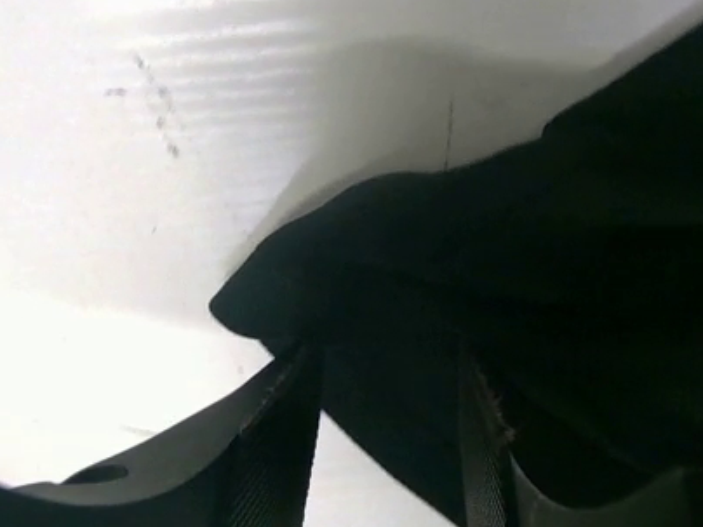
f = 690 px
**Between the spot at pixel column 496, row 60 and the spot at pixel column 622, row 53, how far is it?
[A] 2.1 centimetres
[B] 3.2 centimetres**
A

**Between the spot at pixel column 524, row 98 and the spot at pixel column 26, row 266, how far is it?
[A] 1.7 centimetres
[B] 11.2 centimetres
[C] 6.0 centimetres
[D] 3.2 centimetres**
B

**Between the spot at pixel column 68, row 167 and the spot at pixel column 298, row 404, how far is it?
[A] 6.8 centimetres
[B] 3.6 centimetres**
A

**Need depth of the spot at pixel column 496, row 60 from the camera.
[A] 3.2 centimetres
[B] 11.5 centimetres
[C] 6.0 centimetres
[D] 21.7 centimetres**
B

